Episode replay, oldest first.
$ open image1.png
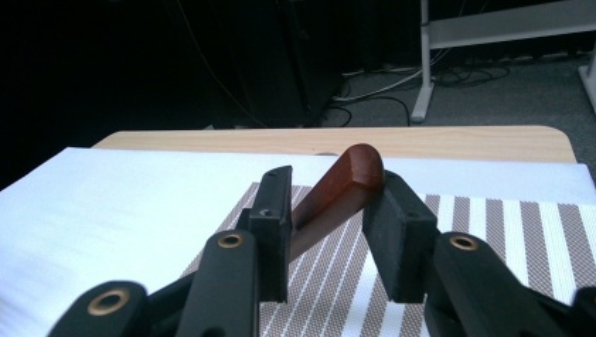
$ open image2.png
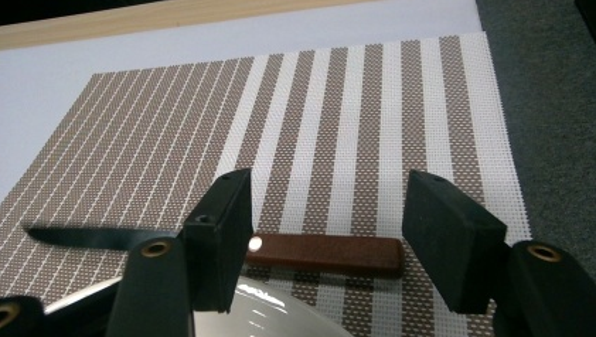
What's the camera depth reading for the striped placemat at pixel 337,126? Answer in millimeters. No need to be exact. 173 mm
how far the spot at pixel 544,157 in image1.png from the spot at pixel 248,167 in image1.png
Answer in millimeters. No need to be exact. 309 mm
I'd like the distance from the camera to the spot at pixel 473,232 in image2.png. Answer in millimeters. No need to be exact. 66 mm
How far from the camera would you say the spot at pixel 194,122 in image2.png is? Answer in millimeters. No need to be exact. 202 mm
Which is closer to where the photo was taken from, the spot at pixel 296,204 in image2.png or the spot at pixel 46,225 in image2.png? the spot at pixel 296,204 in image2.png
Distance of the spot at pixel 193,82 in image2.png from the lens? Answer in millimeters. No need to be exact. 225 mm
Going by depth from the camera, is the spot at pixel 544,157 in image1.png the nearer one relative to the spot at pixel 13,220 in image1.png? yes
